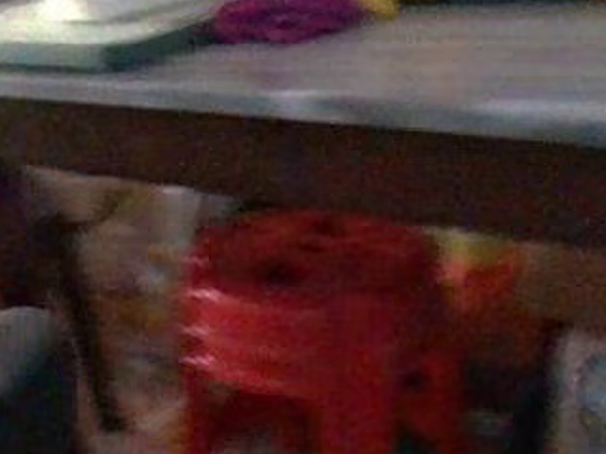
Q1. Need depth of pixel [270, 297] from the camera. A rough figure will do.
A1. From where the picture was taken, pixel [270, 297] is about 32 inches away.

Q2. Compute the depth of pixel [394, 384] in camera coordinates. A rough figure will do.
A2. From the look of it, pixel [394, 384] is 33 inches from the camera.

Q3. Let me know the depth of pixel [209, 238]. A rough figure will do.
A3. Pixel [209, 238] appears at a camera distance of 37 inches.

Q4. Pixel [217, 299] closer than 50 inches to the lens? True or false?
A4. True

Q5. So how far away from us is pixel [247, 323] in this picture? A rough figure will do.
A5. Looking through the camera, pixel [247, 323] is about 32 inches away.

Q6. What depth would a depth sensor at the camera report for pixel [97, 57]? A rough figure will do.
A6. From the viewpoint of this photo, pixel [97, 57] is 25 inches away.

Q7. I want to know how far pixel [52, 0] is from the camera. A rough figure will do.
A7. Seen from the camera, pixel [52, 0] lies at a depth of 30 inches.

